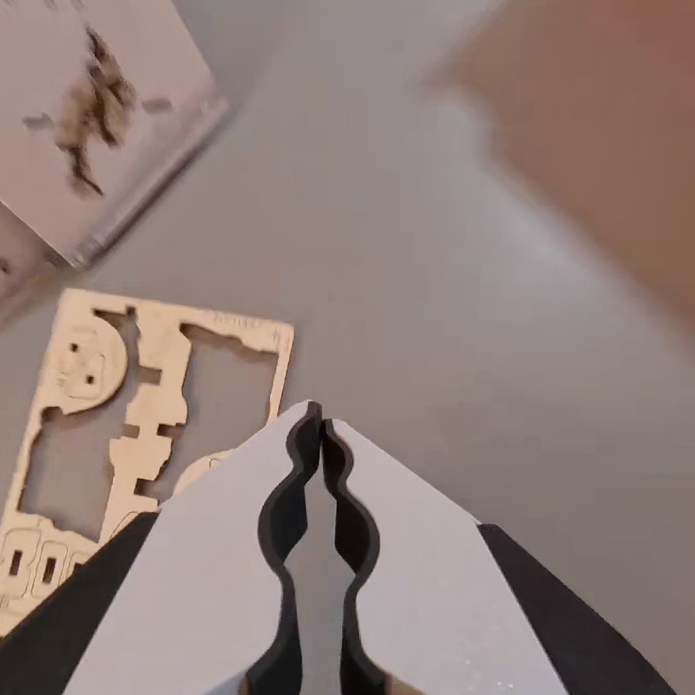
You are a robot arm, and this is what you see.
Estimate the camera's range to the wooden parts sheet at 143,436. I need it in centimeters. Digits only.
19.9

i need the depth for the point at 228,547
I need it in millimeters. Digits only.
83

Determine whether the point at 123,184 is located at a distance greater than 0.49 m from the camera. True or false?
False

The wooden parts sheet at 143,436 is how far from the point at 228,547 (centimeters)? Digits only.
12.9

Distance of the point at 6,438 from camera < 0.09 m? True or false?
False

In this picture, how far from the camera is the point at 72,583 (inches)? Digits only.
3.0

